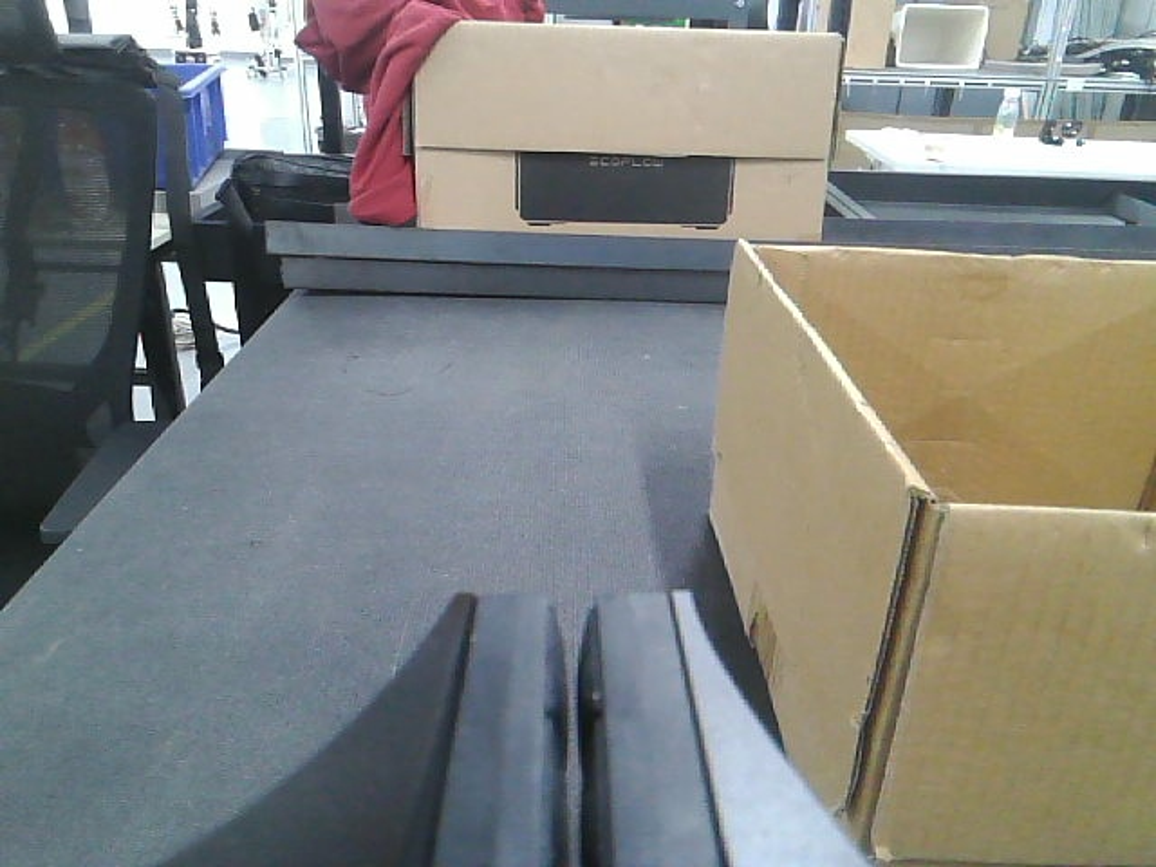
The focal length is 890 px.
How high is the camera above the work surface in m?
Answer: The lens's height over the work surface is 0.336 metres.
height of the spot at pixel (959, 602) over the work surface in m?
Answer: The spot at pixel (959, 602) is 0.163 metres above the work surface.
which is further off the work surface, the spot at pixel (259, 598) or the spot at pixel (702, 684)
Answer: Of the spot at pixel (259, 598) and the spot at pixel (702, 684), the spot at pixel (702, 684) is higher.
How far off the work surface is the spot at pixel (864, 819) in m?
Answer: Measured up from the work surface, the spot at pixel (864, 819) is at 0.062 metres.
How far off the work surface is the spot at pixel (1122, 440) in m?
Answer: Measured up from the work surface, the spot at pixel (1122, 440) is at 0.078 metres.
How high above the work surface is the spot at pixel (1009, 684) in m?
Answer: Measured up from the work surface, the spot at pixel (1009, 684) is at 0.131 metres.
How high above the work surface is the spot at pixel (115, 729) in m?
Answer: Relative to the work surface, the height of the spot at pixel (115, 729) is 0.000 metres.
